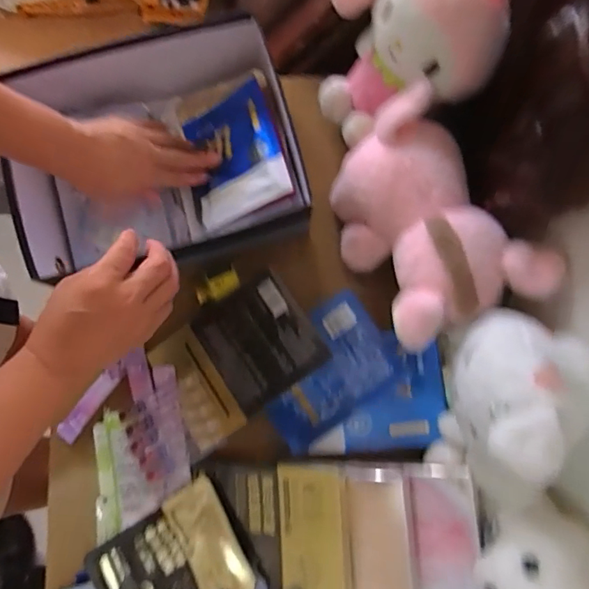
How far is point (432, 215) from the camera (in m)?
0.438
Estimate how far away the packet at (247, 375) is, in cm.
52.6
